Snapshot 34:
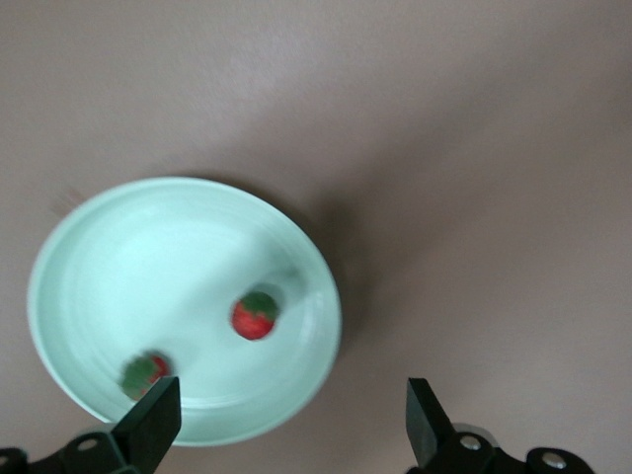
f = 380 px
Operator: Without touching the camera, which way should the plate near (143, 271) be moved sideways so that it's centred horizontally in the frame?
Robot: Right
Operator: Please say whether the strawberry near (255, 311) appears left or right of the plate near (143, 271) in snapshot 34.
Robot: Right
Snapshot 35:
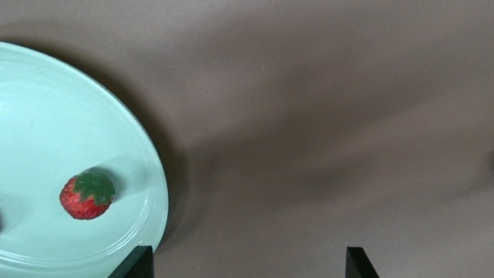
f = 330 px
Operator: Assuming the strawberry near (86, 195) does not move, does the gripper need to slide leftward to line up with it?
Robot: Yes
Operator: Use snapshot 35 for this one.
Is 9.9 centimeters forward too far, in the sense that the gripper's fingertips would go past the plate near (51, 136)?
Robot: Yes
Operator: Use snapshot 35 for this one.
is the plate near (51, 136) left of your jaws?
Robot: Yes
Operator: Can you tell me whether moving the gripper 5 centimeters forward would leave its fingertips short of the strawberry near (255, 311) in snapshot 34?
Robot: Yes
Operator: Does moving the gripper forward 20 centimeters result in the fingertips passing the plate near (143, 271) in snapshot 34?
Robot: Yes
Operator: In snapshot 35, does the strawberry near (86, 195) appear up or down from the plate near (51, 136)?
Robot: Down
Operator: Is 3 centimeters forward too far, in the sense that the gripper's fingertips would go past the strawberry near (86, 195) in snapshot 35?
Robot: No
